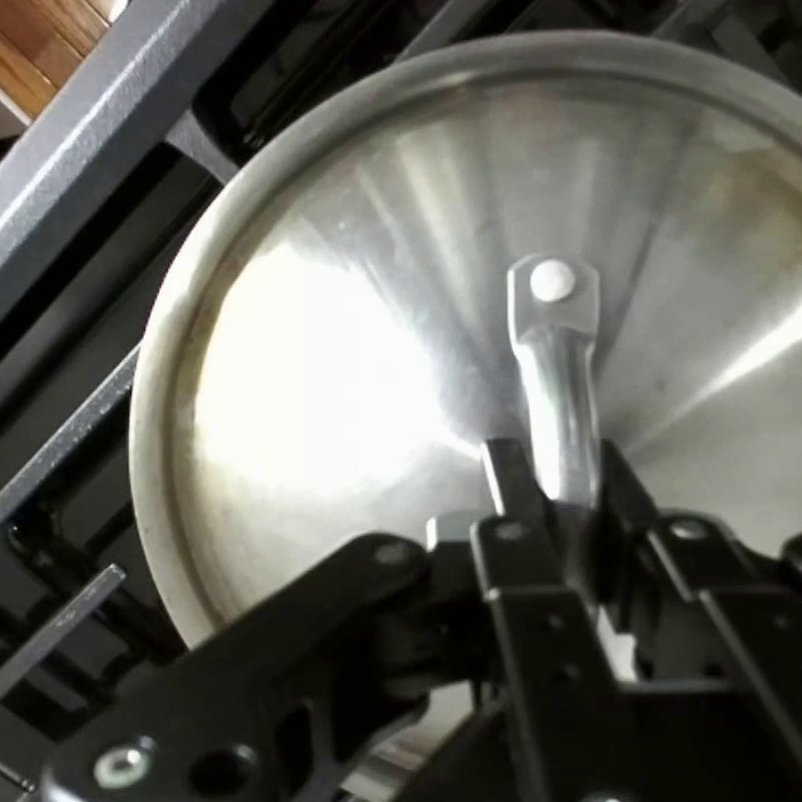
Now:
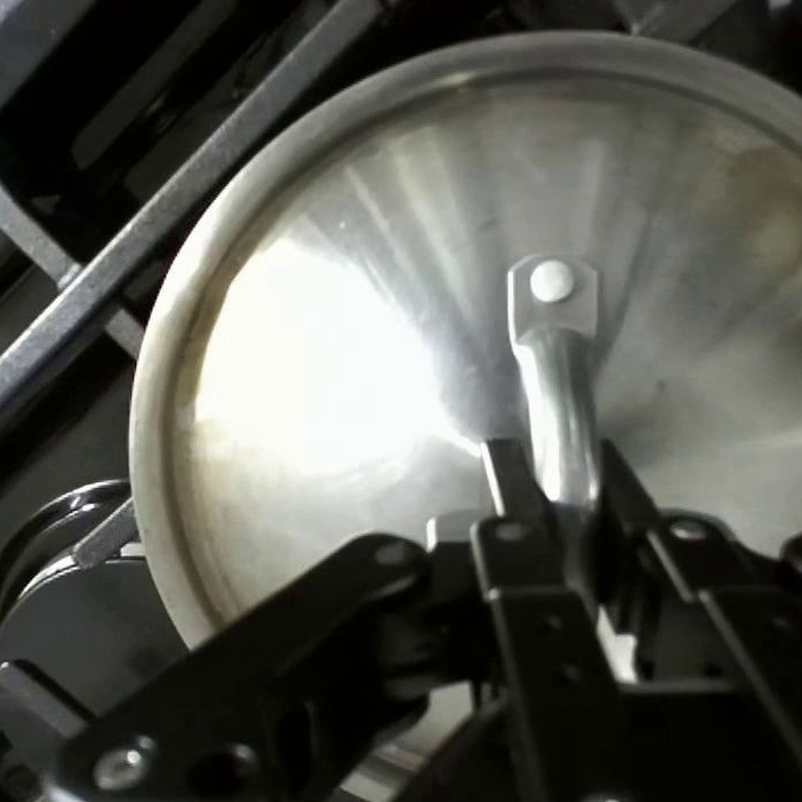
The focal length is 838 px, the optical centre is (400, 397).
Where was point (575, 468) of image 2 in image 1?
moved
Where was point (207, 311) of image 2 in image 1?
moved
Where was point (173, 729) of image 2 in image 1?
on the gripper
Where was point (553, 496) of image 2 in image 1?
moved
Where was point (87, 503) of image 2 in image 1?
hidden
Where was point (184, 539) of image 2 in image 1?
moved
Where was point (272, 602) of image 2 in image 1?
on the gripper
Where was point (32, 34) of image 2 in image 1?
[237, 22]
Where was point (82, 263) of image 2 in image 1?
hidden
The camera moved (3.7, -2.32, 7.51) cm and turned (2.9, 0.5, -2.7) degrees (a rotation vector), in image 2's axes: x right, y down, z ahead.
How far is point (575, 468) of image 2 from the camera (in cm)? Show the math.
In image 1: it moved, so can't triangulate
Estimated depth ≈ 15.0 cm
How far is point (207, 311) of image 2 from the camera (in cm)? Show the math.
In image 1: it moved, so can't triangulate
Estimated depth ≈ 18.8 cm
